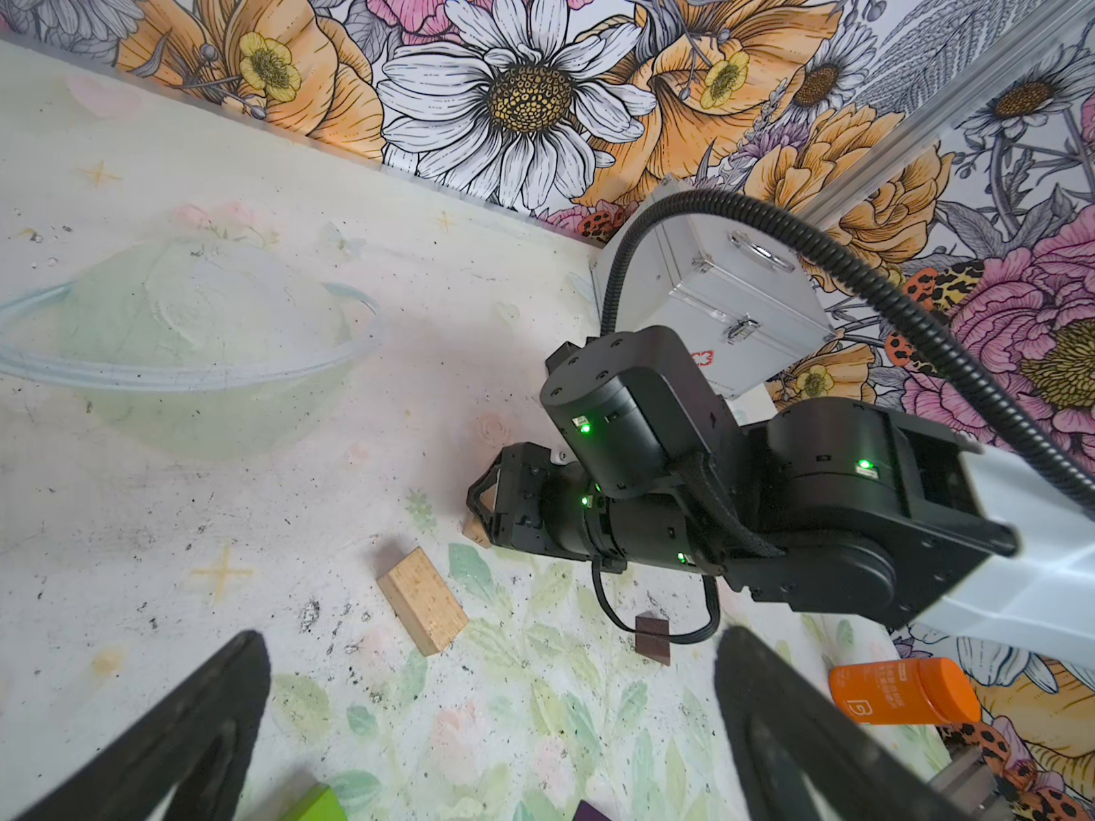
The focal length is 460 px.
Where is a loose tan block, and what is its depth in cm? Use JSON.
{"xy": [421, 601], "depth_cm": 31.1}
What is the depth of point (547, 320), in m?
0.578
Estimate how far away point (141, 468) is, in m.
0.295
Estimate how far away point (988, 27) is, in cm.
59.9
